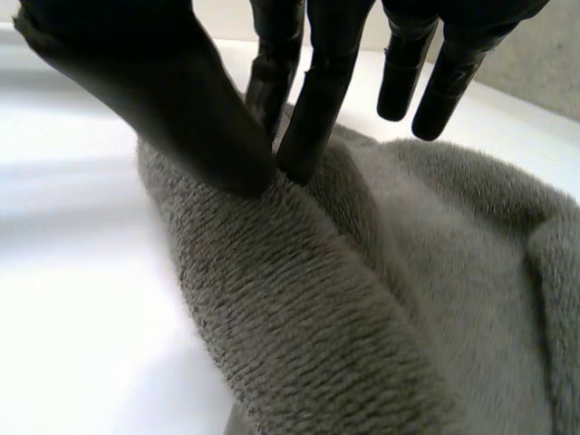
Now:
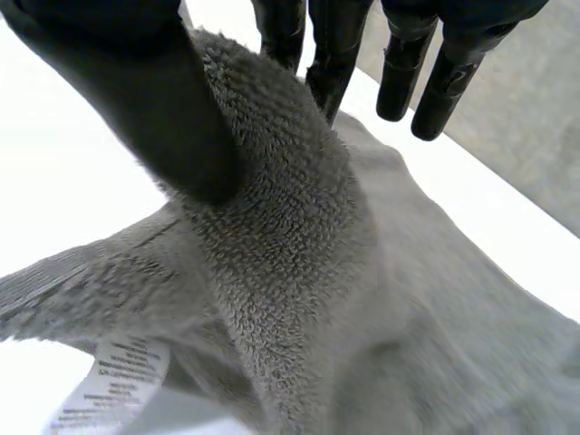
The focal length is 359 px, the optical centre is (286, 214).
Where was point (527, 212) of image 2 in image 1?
out of view
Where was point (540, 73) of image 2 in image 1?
out of view
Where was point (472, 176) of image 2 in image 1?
out of view
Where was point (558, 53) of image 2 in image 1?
out of view
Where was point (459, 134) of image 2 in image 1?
[568, 108]
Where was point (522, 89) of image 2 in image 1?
out of view
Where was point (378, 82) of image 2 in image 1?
hidden
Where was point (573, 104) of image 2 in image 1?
out of view
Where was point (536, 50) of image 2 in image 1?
out of view
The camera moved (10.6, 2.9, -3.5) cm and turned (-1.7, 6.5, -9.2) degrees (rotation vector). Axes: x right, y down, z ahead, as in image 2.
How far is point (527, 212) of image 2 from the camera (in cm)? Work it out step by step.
In image 1: out of view, so can't triangulate
Depth ≈ 55.9 cm
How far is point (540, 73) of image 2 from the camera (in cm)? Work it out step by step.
In image 1: out of view, so can't triangulate
Depth ≈ 58.5 cm
